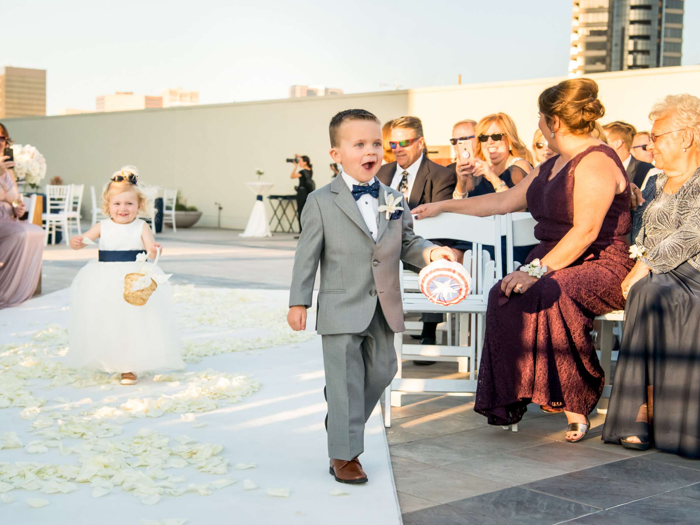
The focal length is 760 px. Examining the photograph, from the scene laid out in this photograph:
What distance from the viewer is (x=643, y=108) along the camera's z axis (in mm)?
15232

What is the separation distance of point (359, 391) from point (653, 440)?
1505 millimetres

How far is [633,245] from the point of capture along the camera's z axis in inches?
154

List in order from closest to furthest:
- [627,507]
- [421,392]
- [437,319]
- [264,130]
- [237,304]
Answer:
[627,507], [421,392], [437,319], [237,304], [264,130]

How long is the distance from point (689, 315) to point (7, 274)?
6337 millimetres

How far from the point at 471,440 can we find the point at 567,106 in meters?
1.71

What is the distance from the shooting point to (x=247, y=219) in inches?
880

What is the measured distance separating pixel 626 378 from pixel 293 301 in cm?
169

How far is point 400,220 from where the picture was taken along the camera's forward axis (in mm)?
3024

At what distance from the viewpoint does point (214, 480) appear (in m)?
2.87

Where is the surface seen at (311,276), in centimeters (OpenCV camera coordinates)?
(-15, 5, 287)

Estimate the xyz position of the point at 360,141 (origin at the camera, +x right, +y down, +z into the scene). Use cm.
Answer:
(4, -45, 283)

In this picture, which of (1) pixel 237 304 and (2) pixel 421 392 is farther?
(1) pixel 237 304

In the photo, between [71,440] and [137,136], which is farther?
[137,136]

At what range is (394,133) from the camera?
5.23 meters

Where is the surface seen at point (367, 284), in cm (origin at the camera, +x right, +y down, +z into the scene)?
(7, 8, 290)

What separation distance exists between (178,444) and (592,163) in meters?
2.34

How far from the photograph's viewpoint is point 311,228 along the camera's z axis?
114 inches

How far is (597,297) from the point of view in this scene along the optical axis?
3672mm

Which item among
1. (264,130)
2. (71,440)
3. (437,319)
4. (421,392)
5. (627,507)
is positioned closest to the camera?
(627,507)

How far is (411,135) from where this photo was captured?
519 centimetres

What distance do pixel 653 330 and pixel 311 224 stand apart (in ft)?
5.59

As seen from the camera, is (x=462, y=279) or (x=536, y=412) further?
(x=536, y=412)
